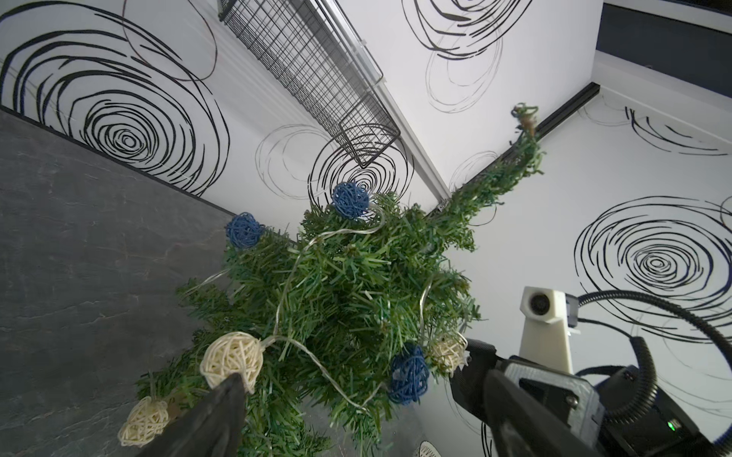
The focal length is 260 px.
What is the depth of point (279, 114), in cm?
52.8
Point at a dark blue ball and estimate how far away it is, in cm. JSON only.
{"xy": [245, 230], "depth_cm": 22.2}
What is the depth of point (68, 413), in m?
0.234
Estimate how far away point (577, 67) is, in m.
0.711
